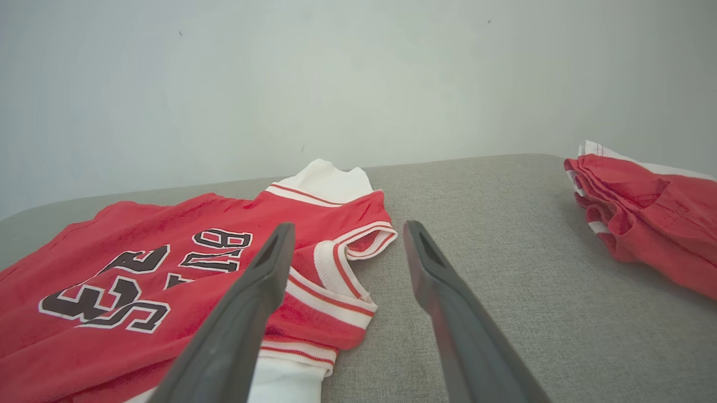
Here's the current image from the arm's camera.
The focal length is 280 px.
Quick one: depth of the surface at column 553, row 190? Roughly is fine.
About 0.34 m
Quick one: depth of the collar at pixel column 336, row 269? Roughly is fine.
About 0.19 m
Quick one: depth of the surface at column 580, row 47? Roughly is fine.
About 0.51 m
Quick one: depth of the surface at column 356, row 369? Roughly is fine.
About 0.18 m
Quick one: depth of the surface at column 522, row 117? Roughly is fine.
About 0.58 m
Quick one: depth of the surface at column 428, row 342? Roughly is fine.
About 0.19 m
